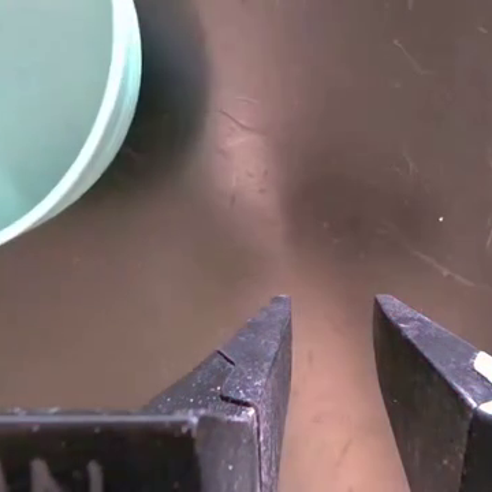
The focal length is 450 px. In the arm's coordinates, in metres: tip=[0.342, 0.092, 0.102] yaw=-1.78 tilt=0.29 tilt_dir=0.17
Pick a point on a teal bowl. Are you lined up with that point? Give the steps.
Teal bowl: pixel (3, 77)
Spot straight below the gripper: (346, 266)
Gap right in the image ≈ -0.157 m
Gap up in the image ≈ 0.087 m
Image right, in the arm's axes = (cos(yaw), sin(yaw)) = (cos(-1.78), sin(-1.78)) = (-0.208, -0.978)
Image up, in the arm's axes = (-sin(yaw), cos(yaw)) = (0.978, -0.208)
Move = gap right * image right + gap up * image up = -0.157 * (-0.208, -0.978) + 0.087 * (0.978, -0.208) = (0.118, 0.135) m
Target = tip + move = (0.342, 0.092) + (0.118, 0.135) = (0.460, 0.227) m
Distance to move = sqrt(0.118^2 + 0.135^2) = 0.179 m
Lined up (within 0.02 m)? 0.179 >= 0.02, so no
